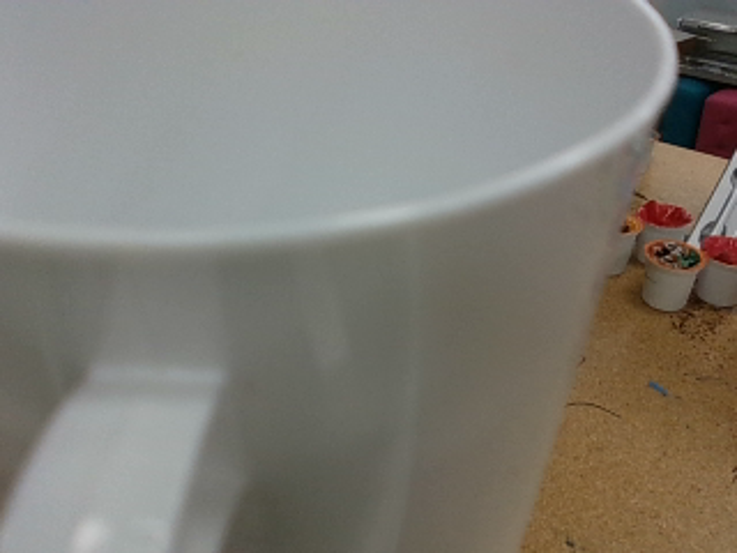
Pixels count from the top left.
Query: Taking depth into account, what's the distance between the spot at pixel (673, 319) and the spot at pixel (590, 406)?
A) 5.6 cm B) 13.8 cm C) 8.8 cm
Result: B) 13.8 cm
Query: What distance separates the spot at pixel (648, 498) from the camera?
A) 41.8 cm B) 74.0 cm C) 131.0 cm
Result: A) 41.8 cm
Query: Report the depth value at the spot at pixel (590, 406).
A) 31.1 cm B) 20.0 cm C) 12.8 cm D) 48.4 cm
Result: D) 48.4 cm
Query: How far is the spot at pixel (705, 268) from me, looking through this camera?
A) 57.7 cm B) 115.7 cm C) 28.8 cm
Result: A) 57.7 cm
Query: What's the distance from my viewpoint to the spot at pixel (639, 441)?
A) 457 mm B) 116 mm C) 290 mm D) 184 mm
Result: A) 457 mm
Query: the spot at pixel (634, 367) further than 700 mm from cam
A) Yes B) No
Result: B) No
